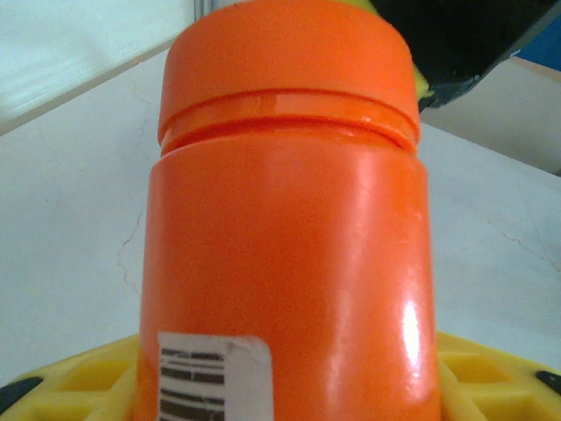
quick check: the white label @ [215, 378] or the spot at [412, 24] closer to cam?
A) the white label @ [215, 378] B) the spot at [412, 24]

A) the white label @ [215, 378]

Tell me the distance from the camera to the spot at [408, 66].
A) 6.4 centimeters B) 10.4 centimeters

A) 6.4 centimeters

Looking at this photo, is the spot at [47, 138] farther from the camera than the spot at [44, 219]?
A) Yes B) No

A) Yes

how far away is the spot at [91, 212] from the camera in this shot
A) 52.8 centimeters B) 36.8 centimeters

B) 36.8 centimeters

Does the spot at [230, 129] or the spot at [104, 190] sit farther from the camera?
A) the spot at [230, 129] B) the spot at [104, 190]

B) the spot at [104, 190]

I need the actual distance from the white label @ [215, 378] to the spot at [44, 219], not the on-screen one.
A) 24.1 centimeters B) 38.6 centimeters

B) 38.6 centimeters

